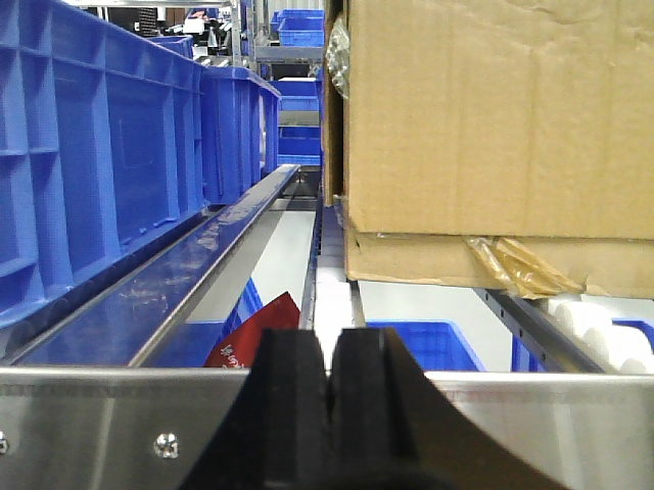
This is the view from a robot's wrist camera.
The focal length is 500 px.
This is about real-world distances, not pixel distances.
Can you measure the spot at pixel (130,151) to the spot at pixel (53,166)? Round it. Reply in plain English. 0.11 meters
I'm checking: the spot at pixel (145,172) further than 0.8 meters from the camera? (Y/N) N
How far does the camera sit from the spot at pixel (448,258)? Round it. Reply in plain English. 0.31 meters.
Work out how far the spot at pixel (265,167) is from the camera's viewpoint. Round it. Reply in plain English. Close to 1.00 meters.
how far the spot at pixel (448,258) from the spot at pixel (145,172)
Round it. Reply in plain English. Best guess: 0.26 meters.
